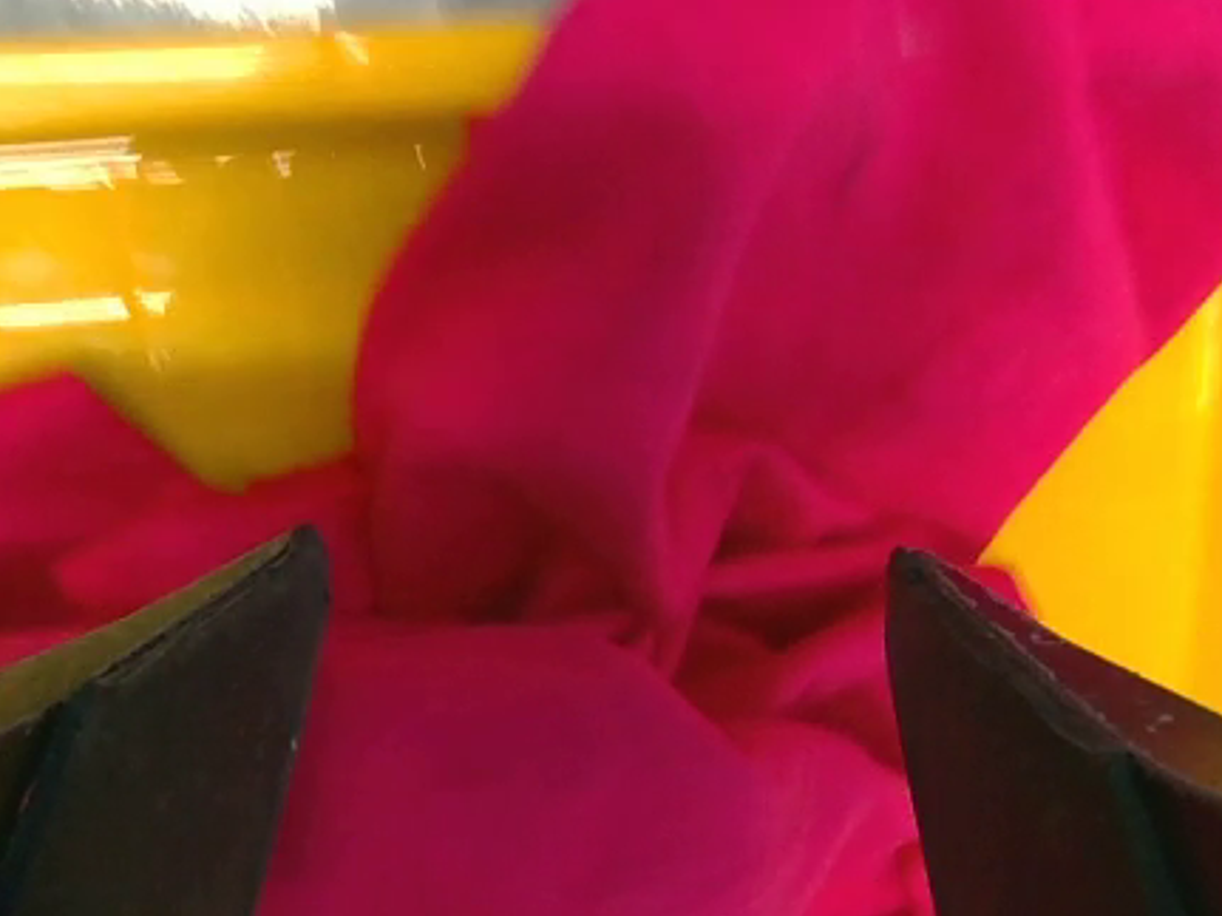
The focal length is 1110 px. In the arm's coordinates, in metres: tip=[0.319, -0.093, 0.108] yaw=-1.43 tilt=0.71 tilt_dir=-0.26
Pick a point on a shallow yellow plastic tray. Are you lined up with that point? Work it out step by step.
Shallow yellow plastic tray: pixel (157, 216)
Spot straight below the gripper: (549, 499)
Error right in the picture ≈ -0.061 m
Error up in the picture ≈ 0.043 m
Picture right, in the arm's axes = (cos(yaw), sin(yaw)) = (cos(-1.43), sin(-1.43)) = (0.140, -0.990)
Picture up, in the arm's axes = (-sin(yaw), cos(yaw)) = (0.990, 0.140)
Move = error right × picture right + error up × picture up = -0.061 × (0.140, -0.990) + 0.043 × (0.990, 0.140) = (0.034, 0.066) m
New position = tip + move = (0.319, -0.093) + (0.034, 0.066) = (0.353, -0.027) m
Distance to move = √(0.034² + 0.066²) = 0.074 m
Lined up (within 0.02 m)? 0.074 ≥ 0.02, so no
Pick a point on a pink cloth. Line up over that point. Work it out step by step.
Pink cloth: pixel (883, 157)
Spot straight below the gripper: (549, 499)
Error right in the picture ≈ 0.057 m
Error up in the picture ≈ 0.055 m
Picture right, in the arm's axes = (cos(yaw), sin(yaw)) = (cos(-1.43), sin(-1.43)) = (0.140, -0.990)
Picture up, in the arm's axes = (-sin(yaw), cos(yaw)) = (0.990, 0.140)
Move = error right × picture right + error up × picture up = 0.057 × (0.140, -0.990) + 0.055 × (0.990, 0.140) = (0.062, -0.049) m
New position = tip + move = (0.319, -0.093) + (0.062, -0.049) = (0.381, -0.142) m
Distance to move = √(0.062² + (-0.049)²) = 0.079 m
Lined up before moving (within 0.02 m)? 0.079 ≥ 0.02, so no
